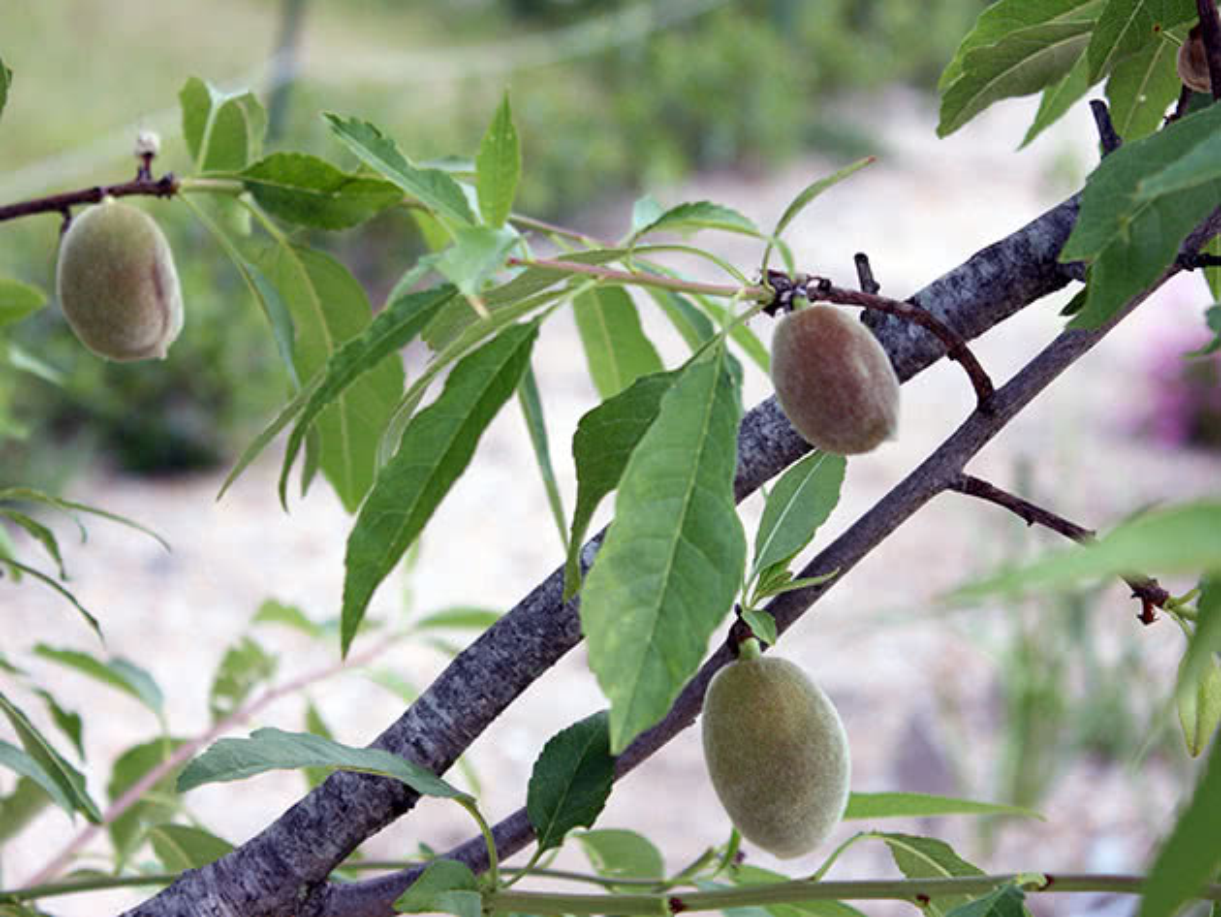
Give me the range from the camera to the narrow lanceolate leaf seen at <667, 553>. A rough figure will do.
14 inches
What's the unripe almond seen at <776, 753>'s width? A rough figure will do.
1 inch
Measure the thin twig seen at <1068, 532> for me, longest side. A rough figure will do.
2 inches
